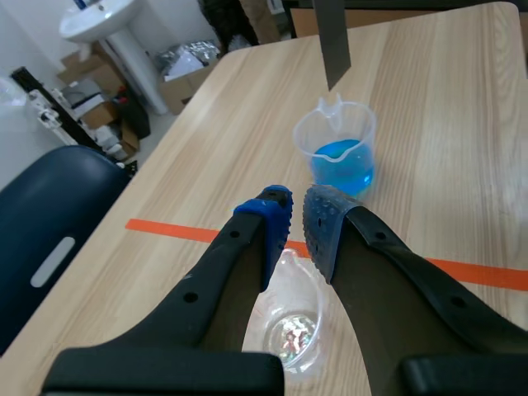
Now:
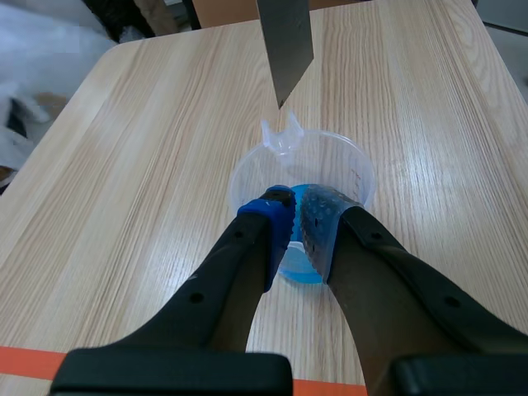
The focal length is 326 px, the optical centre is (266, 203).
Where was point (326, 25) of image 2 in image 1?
[389, 35]
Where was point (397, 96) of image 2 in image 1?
[429, 88]
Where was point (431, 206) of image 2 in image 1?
[430, 160]
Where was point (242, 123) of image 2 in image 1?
[314, 106]
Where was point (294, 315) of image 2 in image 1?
hidden
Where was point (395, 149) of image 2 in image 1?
[416, 124]
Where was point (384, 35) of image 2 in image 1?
[434, 42]
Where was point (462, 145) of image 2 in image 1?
[466, 123]
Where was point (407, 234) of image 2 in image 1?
[408, 176]
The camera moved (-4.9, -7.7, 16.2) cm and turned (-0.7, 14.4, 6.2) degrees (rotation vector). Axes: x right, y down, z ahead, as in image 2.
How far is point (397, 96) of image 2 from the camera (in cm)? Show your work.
Same point in image 1: (429, 88)
Lens distortion: small
Without the rotation = (429, 88) rotated by (0.7, -14.4, -6.2) degrees = (325, 82)
Parallax in x = 325 − 397 = -72 px
Pixels from centre = 325 − 266 = 59 px
Depth = (focal length × move right − pixels from centre × move ahead) ÷ parallax = (326 × (-4.9) − 59 × 16.2) ÷ (-72) = (-1597.4 − 955.8) ÷ (-72) = -2553.2 ÷ (-72) = 35.5 cm
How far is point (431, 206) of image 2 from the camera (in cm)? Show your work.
Same point in image 1: (430, 160)
Lens distortion: small
Without the rotation = (430, 160) rotated by (0.7, -14.4, -6.2) degrees = (332, 148)
Parallax in x = 332 − 431 = -99 px
Pixels from centre = 332 − 266 = 66 px
Depth = (focal length × move right − pixels from centre × move ahead) ÷ parallax = (326 × (-4.9) − 66 × 16.2) ÷ (-99) = (-1597.4 − 1069.2) ÷ (-99) = -2666.6 ÷ (-99) = 26.9 cm
